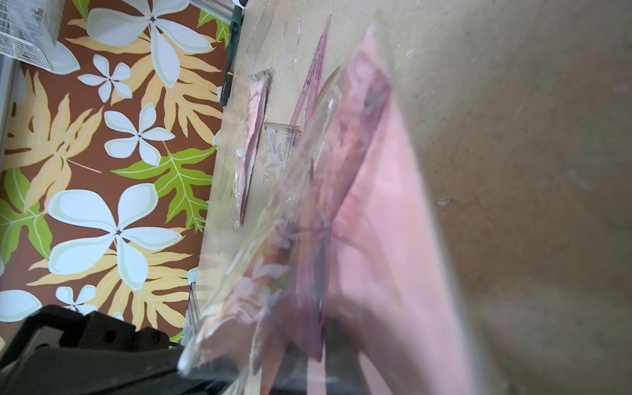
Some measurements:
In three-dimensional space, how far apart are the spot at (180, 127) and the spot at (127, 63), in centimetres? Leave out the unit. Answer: 17
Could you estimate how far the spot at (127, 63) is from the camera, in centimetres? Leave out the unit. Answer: 57
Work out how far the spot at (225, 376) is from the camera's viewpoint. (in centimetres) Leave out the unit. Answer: 9
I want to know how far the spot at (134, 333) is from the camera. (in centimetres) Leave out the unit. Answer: 15
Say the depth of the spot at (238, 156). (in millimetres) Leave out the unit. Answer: 420
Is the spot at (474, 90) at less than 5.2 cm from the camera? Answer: nope
